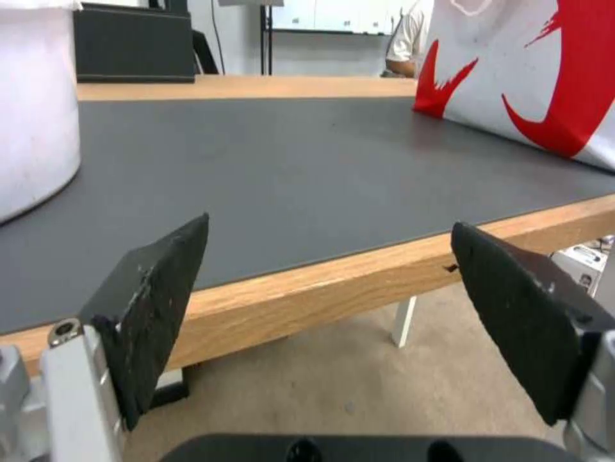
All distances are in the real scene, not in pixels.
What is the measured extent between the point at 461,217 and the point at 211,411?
0.965 metres

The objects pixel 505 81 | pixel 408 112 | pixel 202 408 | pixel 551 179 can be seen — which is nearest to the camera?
pixel 551 179

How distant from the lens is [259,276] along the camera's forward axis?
6.74 inches

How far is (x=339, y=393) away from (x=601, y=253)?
1.348 metres

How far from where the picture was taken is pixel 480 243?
0.106m

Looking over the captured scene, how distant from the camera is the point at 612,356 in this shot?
0.221ft

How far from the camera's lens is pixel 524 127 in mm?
381

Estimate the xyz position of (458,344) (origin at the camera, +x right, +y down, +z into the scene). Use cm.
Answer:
(62.3, 34.5, 126.9)

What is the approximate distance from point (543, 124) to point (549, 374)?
14.77 inches

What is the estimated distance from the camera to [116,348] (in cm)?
7.4

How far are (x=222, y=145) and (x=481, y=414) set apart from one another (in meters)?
1.110

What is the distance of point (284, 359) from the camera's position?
1164 mm

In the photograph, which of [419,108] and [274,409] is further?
[274,409]

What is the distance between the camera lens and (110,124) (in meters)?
0.352

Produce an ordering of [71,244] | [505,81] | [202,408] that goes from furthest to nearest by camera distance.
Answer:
[202,408], [505,81], [71,244]

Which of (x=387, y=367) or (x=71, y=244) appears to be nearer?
(x=71, y=244)

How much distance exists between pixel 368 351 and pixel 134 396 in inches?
47.82

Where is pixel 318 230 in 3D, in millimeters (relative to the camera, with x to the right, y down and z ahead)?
(8, -1, 210)

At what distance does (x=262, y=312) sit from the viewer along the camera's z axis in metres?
0.163

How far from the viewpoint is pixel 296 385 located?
1081 mm

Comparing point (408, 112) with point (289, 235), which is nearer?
point (289, 235)

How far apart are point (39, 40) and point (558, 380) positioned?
0.258 m

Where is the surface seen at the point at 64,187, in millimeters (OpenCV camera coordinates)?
(-177, -24, 225)
